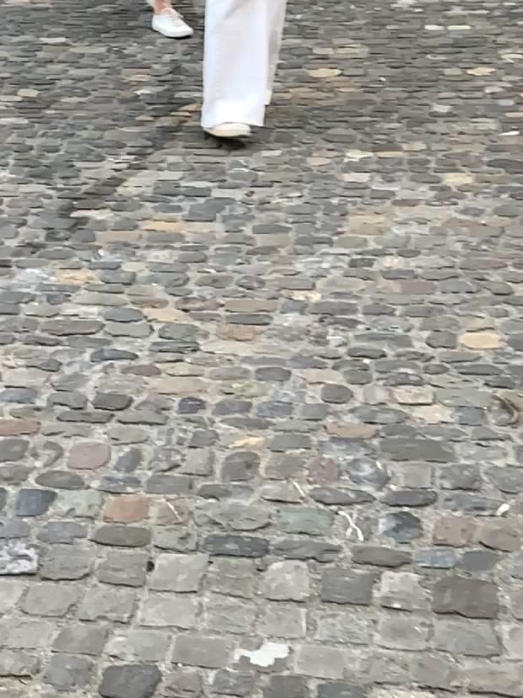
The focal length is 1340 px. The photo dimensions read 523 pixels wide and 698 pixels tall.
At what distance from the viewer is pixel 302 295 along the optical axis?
361 cm

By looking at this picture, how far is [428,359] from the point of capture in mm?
3266

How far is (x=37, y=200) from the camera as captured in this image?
426cm

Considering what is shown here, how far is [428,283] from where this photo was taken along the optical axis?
12.1 feet

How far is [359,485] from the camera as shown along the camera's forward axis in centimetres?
277

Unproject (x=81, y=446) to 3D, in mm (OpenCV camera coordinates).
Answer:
(-392, 214, 2900)

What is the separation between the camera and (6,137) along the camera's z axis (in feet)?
15.8

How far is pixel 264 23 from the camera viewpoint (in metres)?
4.75

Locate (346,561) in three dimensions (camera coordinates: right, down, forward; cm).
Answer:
(16, 40, 255)

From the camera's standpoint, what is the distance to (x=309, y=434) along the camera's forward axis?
2.95 meters

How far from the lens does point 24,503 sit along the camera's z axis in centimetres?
270
